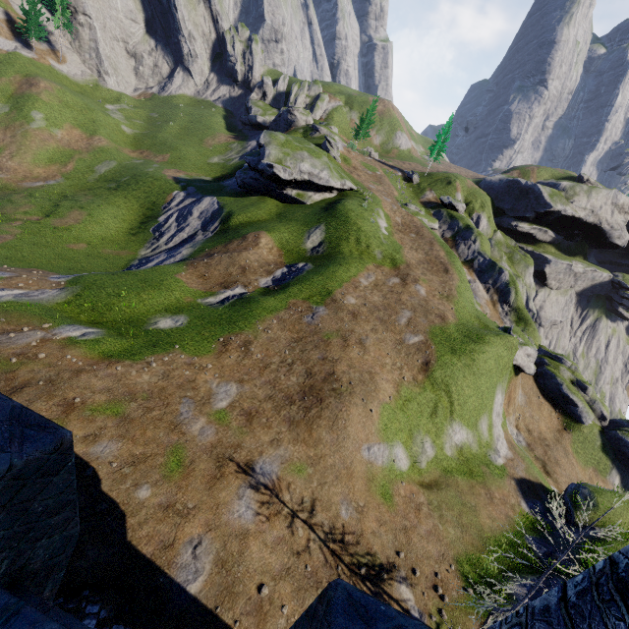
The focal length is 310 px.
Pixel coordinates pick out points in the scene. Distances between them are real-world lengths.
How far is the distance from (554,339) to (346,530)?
67096 millimetres

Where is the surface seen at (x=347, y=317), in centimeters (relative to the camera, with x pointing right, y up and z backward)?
(265, -28, -2530)

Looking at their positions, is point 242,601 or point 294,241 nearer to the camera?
point 242,601

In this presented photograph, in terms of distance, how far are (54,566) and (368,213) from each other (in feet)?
127

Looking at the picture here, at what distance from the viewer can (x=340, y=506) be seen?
50.9ft

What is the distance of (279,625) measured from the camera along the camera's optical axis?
1083cm

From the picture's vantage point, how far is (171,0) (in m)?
65.2

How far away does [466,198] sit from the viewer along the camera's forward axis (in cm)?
5712

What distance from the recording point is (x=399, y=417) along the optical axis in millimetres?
20609

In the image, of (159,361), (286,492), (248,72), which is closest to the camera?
(286,492)

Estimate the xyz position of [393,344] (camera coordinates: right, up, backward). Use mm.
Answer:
(6195, -2347, -24625)

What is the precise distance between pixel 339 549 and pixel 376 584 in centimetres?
192

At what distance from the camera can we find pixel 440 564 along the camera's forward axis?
1517 centimetres

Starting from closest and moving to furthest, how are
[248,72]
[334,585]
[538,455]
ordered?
[334,585] → [538,455] → [248,72]

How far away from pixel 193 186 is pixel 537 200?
58264 millimetres

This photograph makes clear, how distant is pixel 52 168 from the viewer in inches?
1821

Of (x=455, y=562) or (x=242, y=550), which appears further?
(x=455, y=562)

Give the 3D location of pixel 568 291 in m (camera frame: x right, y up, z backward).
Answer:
(49.96, 4.54, -61.84)

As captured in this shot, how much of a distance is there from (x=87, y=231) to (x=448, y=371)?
139 feet

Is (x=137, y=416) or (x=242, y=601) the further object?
(x=137, y=416)

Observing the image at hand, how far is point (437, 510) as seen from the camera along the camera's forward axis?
1789 centimetres

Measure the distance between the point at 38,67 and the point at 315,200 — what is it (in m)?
57.1

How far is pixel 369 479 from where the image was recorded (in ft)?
57.0
